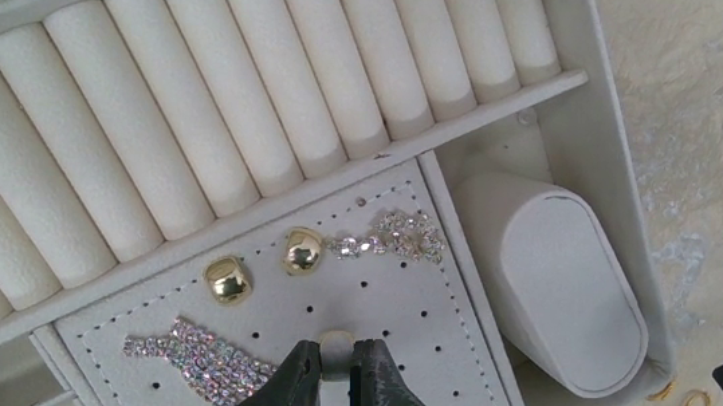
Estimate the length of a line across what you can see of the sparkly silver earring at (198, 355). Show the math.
Actual size: about 1.5 cm
Endpoints: (185, 380), (212, 333)
Size in pixels = sqrt((212 - 185)^2 + (380 - 333)^2) = 54 px
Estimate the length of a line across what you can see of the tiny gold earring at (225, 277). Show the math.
Actual size: about 1.2 cm
Endpoints: (217, 261), (239, 302)
Size in pixels = sqrt((239 - 217)^2 + (302 - 261)^2) = 47 px
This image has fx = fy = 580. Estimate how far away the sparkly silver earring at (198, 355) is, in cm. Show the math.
Distance from the camera = focal length * actual size / size in pixels = 580 * 1.5 / 54 = 16.1 cm
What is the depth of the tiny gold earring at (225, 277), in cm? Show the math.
Distance from the camera = focal length * actual size / size in pixels = 580 * 1.2 / 47 = 14.8 cm
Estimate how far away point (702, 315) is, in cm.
29.4
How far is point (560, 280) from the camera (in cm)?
16.4
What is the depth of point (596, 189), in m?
0.172
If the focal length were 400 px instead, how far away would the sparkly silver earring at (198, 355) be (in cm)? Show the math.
Distance from the camera = focal length * actual size / size in pixels = 400 * 1.5 / 54 = 11.1 cm
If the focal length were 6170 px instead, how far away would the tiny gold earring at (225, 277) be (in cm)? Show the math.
Distance from the camera = focal length * actual size / size in pixels = 6170 * 1.2 / 47 = 157.5 cm
